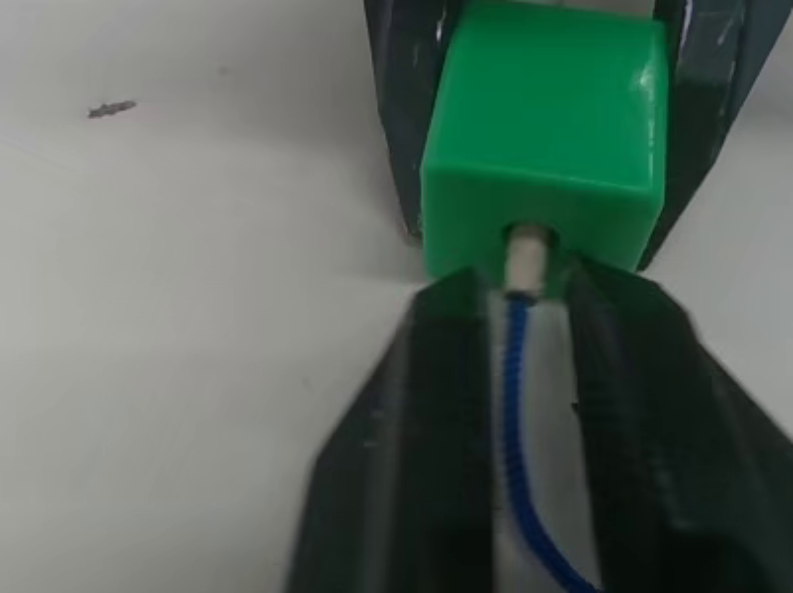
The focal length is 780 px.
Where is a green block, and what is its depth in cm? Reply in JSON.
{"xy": [552, 97], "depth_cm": 9.7}
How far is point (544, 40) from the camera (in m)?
0.102
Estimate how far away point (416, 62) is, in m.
0.106
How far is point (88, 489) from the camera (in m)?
0.098
